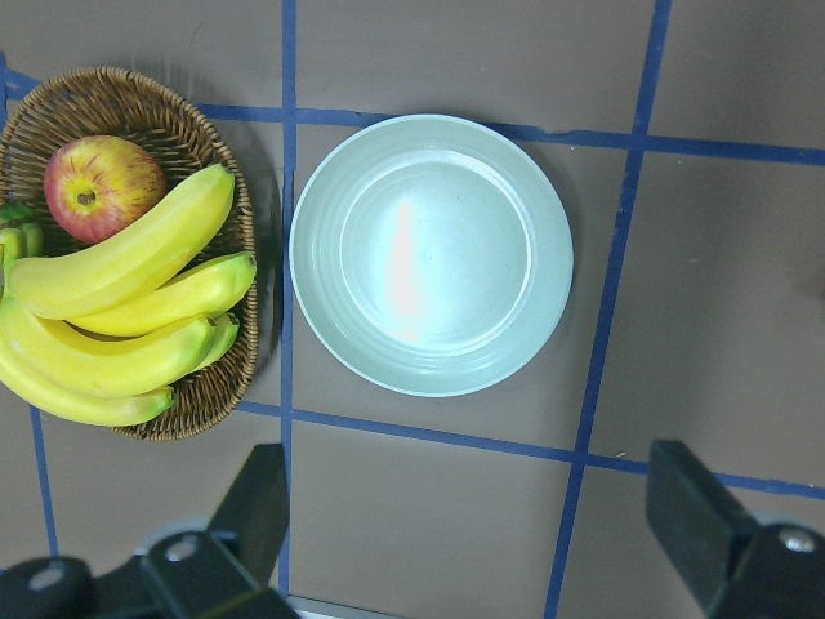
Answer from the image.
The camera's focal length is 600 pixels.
[INFO] end effector advance needed to reach the pale mint plate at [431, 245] (millimeters): 279
[INFO] TCP correction for the pale mint plate (millimeters): left by 12, then up by 26
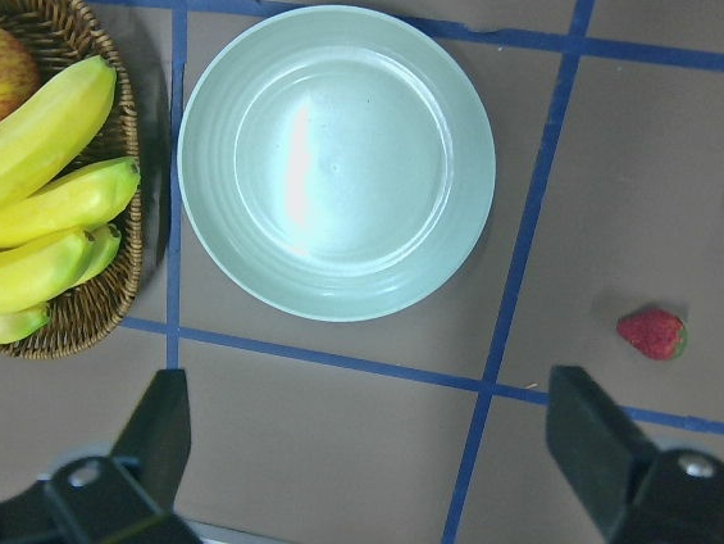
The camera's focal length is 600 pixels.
[INFO] end effector advance needed to reach the pale mint plate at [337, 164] (millimeters): 236
[INFO] TCP correction for the pale mint plate (millimeters): left by 8, then up by 36
